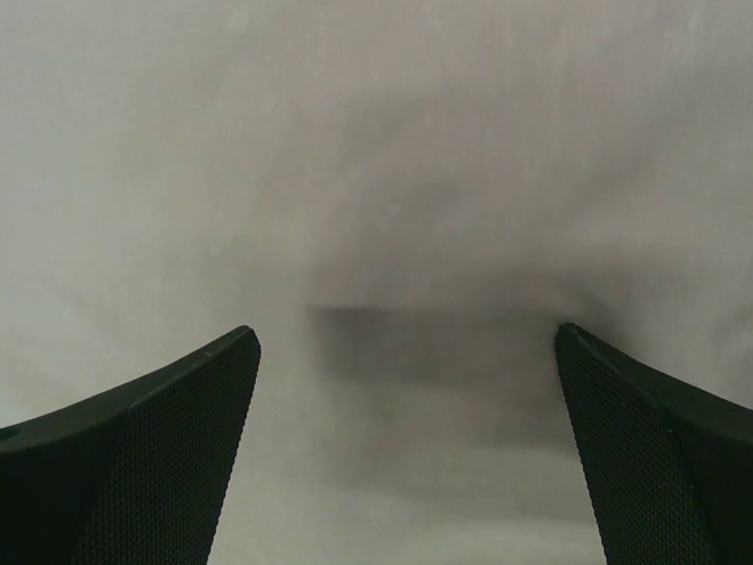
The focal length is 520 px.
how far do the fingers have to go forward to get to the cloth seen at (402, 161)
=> Around 4.1 cm to go.
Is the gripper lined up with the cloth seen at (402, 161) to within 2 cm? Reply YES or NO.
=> NO.
